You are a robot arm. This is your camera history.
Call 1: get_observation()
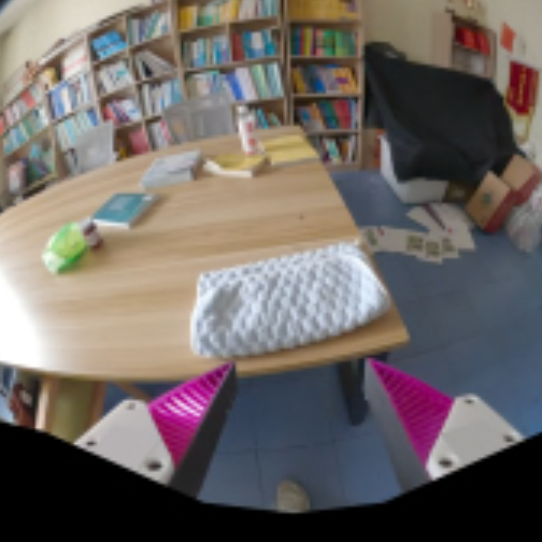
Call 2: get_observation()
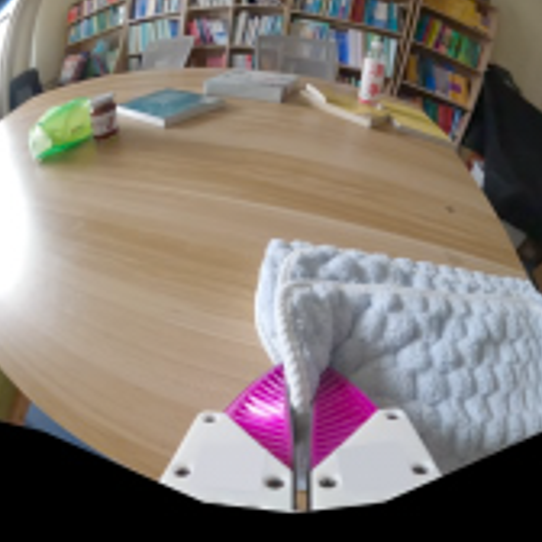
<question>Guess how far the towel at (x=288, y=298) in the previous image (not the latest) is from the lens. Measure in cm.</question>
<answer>around 49 centimetres</answer>
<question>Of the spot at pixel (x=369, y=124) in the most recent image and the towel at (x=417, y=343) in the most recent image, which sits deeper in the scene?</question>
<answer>the spot at pixel (x=369, y=124) in the most recent image</answer>
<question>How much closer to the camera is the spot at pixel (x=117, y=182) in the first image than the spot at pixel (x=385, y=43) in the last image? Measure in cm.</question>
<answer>18 centimetres</answer>
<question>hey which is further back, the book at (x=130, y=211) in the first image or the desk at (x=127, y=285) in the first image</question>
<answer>the book</answer>
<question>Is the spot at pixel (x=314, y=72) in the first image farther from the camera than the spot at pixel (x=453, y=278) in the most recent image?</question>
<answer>yes</answer>
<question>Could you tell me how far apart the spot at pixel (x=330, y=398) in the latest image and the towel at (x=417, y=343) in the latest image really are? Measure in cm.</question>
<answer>around 10 centimetres</answer>
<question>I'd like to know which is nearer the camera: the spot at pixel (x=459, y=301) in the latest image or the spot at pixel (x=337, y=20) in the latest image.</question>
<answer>the spot at pixel (x=459, y=301) in the latest image</answer>
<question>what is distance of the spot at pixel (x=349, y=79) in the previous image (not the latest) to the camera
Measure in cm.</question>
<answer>around 189 centimetres</answer>
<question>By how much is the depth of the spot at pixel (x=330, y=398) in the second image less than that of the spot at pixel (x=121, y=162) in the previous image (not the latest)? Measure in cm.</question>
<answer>121 centimetres</answer>
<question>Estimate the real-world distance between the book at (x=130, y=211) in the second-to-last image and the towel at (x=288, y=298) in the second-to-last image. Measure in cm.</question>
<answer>around 65 centimetres</answer>
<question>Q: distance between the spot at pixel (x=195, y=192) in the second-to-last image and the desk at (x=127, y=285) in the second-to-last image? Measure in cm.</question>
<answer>around 42 centimetres</answer>
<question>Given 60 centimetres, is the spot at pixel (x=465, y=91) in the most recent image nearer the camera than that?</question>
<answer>no</answer>
